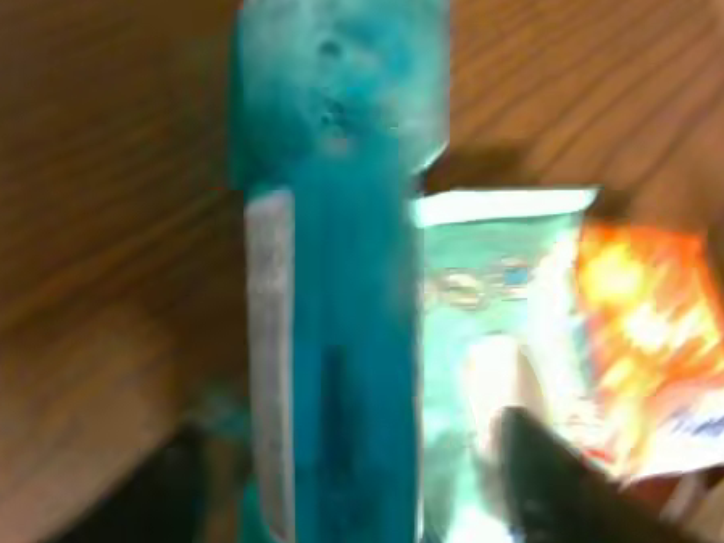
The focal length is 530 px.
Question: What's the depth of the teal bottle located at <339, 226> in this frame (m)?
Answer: 0.077 m

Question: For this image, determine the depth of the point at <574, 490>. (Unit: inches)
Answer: 2.7 in

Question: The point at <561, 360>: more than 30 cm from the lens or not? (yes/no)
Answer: No

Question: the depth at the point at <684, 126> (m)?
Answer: 0.227 m

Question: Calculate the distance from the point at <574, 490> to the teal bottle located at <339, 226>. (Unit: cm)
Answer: 4.7 cm

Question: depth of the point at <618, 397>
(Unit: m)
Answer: 0.161 m

